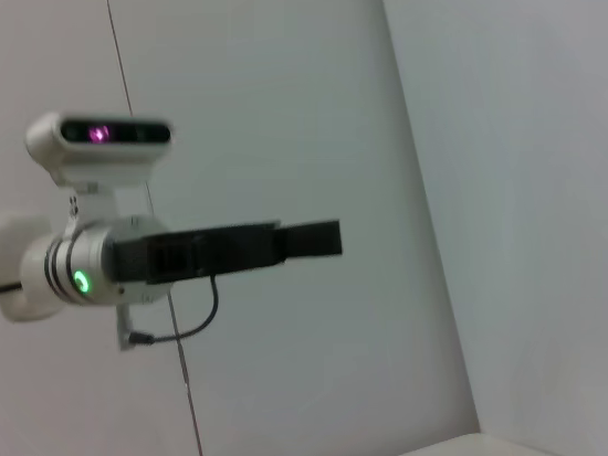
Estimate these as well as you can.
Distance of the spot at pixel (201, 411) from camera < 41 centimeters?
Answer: No
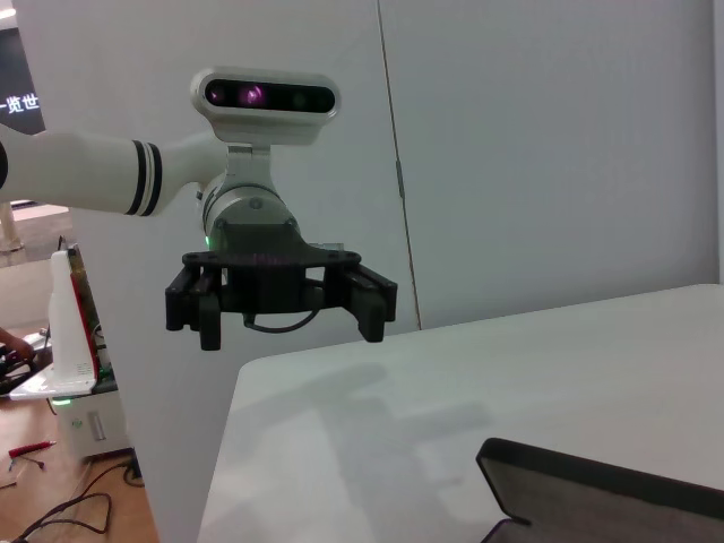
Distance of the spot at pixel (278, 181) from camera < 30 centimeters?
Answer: No
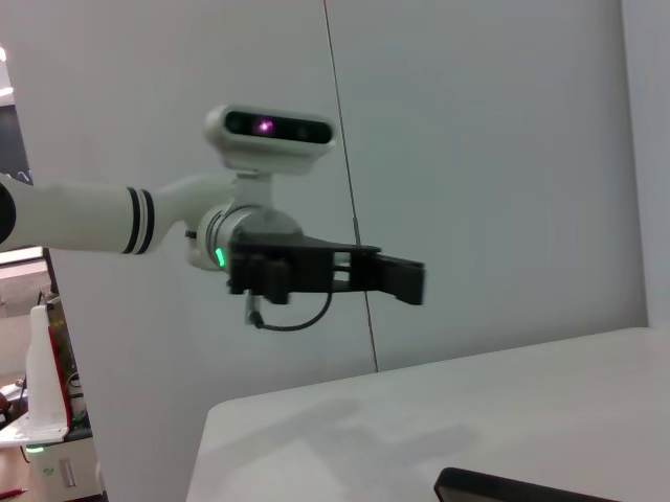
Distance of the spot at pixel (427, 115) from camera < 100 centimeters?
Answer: Yes
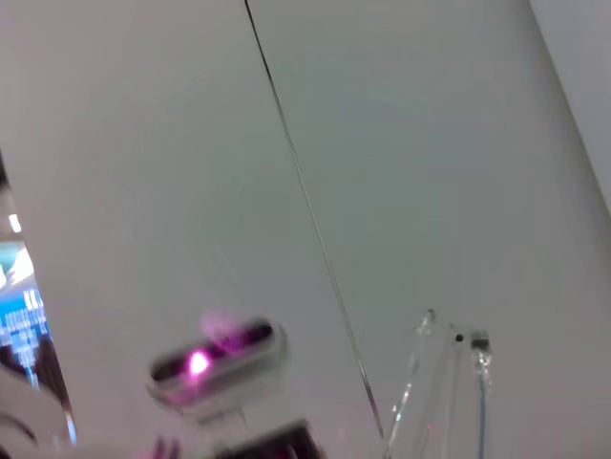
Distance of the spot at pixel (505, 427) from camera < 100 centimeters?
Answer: Yes
